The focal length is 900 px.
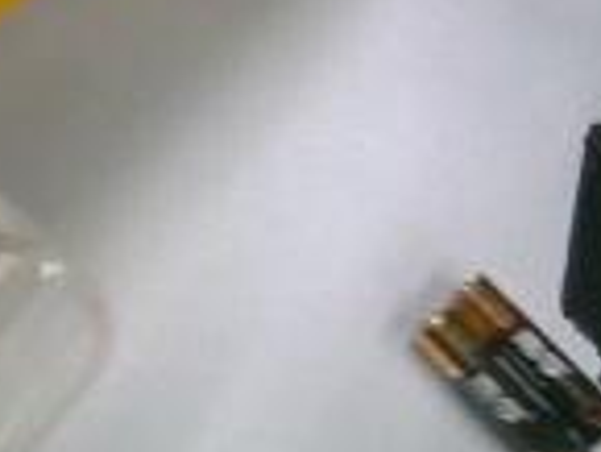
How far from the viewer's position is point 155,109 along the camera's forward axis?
25.9 centimetres

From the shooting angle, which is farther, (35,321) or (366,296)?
(366,296)

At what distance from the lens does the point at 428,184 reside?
0.914 feet

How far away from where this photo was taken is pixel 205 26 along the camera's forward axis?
0.912 ft

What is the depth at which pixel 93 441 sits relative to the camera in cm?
21.6

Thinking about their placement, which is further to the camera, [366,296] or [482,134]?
[482,134]

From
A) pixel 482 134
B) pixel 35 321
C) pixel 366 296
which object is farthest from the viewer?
pixel 482 134

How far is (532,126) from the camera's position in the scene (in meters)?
0.30

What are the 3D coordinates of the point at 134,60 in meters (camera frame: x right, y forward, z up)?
(-0.050, 0.264, 0.050)

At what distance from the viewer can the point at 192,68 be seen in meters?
0.27

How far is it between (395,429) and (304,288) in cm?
4.2

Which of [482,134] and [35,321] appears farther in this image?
[482,134]

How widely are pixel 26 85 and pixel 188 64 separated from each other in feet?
0.16

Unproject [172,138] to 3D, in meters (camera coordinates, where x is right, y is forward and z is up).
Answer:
(-0.037, 0.257, 0.025)

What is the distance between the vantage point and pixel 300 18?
29.1 centimetres

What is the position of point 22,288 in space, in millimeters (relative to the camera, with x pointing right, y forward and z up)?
(-71, 224, -16)

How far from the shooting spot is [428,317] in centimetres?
26.0

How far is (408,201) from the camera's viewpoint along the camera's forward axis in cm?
27.4

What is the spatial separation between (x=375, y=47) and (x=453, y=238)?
68 millimetres

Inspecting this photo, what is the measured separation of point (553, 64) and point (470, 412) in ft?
0.42

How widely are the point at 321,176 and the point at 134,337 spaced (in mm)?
75

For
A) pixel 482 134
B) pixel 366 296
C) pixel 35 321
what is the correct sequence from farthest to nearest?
1. pixel 482 134
2. pixel 366 296
3. pixel 35 321

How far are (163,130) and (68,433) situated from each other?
0.293 ft
